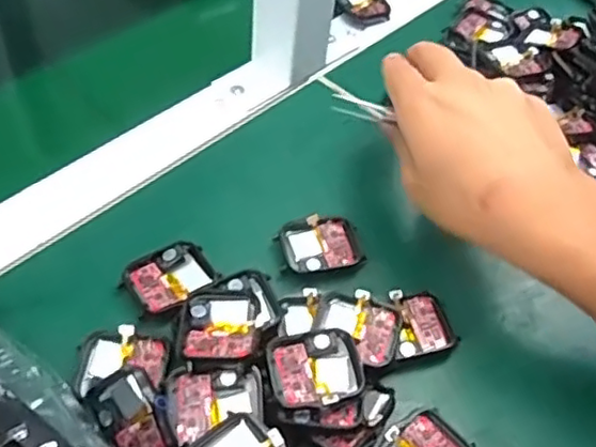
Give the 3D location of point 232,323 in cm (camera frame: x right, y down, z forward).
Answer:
(-3.1, 4.7, 31.5)

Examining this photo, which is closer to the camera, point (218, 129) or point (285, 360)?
point (285, 360)

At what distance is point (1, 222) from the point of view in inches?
14.37

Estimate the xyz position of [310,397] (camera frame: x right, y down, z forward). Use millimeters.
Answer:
(6, 78, 296)

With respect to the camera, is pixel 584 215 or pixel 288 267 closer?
pixel 584 215

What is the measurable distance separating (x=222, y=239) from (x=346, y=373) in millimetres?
120

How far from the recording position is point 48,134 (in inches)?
34.71

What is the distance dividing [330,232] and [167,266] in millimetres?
93

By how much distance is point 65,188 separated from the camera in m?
0.393

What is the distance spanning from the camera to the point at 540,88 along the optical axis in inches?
17.24

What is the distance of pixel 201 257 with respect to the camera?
1.180 ft

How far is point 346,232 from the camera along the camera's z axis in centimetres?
37.9

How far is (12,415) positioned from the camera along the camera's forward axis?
0.252 m

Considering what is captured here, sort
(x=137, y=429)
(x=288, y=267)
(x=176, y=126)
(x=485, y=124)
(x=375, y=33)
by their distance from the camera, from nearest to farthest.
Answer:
(x=137, y=429), (x=485, y=124), (x=288, y=267), (x=176, y=126), (x=375, y=33)

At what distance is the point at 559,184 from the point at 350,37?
250mm

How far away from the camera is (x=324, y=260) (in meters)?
0.365

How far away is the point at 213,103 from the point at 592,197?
0.252 meters

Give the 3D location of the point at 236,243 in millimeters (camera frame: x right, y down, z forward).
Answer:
(-35, 11, 382)

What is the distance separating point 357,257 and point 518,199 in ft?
0.324

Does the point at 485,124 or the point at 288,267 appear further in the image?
the point at 288,267

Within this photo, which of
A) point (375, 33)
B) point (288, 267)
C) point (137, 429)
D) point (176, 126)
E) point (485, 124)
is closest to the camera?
point (137, 429)

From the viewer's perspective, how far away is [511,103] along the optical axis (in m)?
0.337

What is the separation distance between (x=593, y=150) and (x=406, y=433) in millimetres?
239
